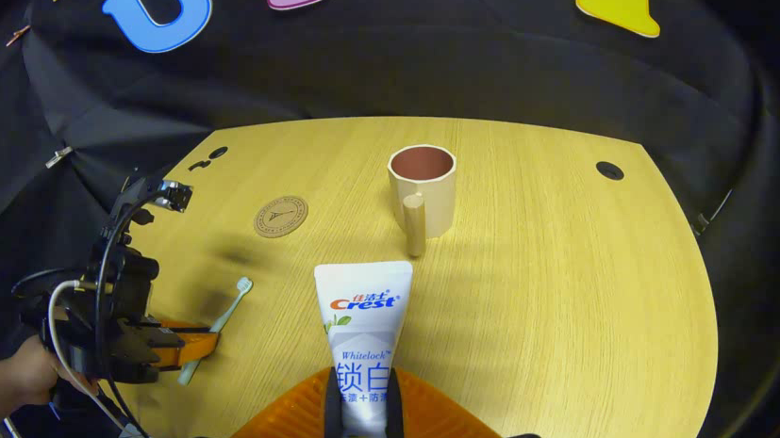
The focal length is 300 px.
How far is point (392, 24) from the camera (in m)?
0.378
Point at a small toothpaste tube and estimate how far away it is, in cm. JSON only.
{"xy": [360, 288], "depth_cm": 14.6}
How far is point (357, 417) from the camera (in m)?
0.111
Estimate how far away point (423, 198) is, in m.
0.295
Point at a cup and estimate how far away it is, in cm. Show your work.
Pixel: (423, 164)
Endpoints: (390, 191), (455, 191)
Apparent span = 455 - 390 = 65 px
Actual span: about 7.2 cm
Distance from the camera = focal length * actual span / apparent span = 300 * 7.2 / 65 = 33.2 cm
